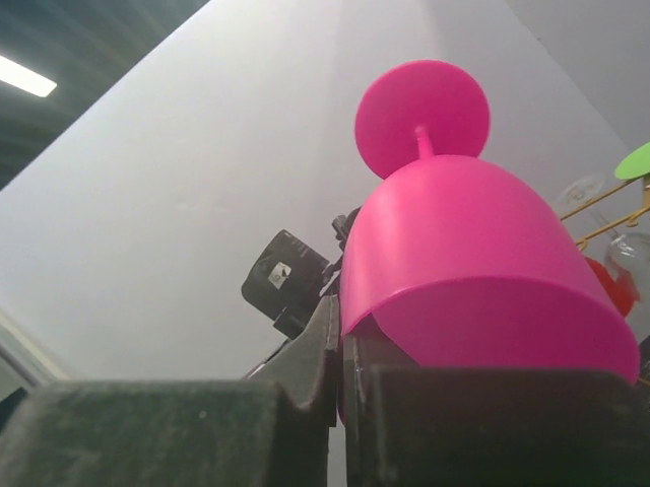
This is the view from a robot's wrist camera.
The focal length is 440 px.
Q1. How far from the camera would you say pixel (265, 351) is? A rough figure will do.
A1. approximately 793 mm

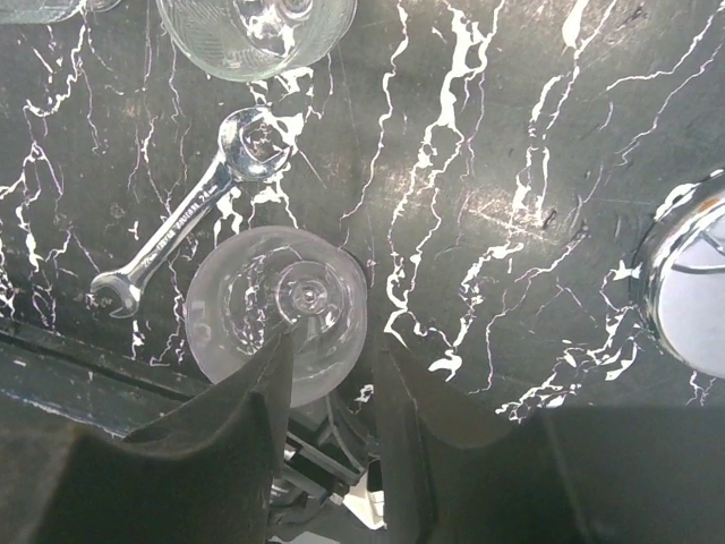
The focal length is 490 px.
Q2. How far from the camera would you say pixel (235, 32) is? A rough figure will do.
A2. approximately 231 mm

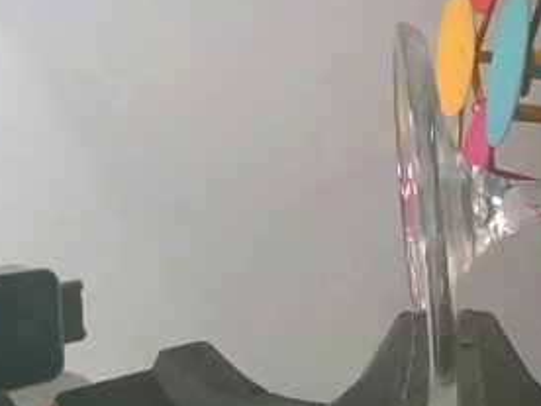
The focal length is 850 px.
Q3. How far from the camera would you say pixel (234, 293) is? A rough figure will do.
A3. approximately 694 mm

